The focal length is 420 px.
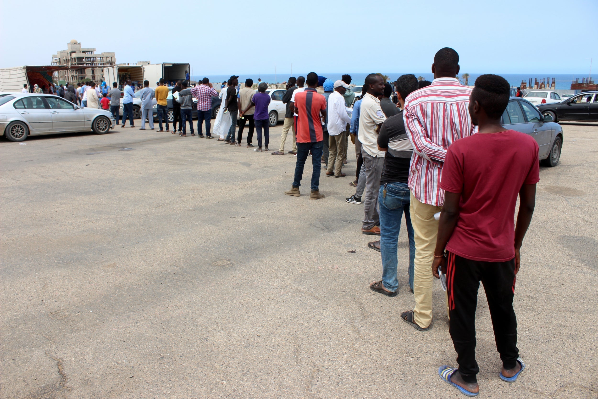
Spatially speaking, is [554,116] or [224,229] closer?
[224,229]

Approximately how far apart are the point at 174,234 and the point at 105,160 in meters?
5.93

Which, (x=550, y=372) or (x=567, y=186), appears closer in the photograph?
(x=550, y=372)

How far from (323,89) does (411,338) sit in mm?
6419

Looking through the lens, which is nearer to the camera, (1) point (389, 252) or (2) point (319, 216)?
(1) point (389, 252)

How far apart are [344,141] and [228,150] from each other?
470 centimetres

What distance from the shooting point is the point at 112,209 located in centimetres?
649

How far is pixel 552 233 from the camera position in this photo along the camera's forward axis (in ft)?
18.0

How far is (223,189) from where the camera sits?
25.2 feet

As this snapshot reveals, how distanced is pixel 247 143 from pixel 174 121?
4.45 metres

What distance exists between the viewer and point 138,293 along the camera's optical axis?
3.89m

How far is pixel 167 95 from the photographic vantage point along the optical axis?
593 inches

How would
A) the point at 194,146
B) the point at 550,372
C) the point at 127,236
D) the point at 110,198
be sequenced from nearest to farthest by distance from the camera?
1. the point at 550,372
2. the point at 127,236
3. the point at 110,198
4. the point at 194,146

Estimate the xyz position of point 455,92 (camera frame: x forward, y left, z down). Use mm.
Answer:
(3029, -1139, -780)

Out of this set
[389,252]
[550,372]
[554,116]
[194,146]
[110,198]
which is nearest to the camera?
[550,372]

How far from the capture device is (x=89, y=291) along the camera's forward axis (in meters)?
3.96

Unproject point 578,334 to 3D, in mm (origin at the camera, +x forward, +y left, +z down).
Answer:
(3217, -2158, 1037)

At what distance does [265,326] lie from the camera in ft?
11.0

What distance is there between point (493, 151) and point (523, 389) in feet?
5.09

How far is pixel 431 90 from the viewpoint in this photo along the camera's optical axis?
305 cm

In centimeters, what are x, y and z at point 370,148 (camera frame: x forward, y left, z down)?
(541, -93, -66)

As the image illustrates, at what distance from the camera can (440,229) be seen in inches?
100

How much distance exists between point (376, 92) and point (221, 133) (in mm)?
9145
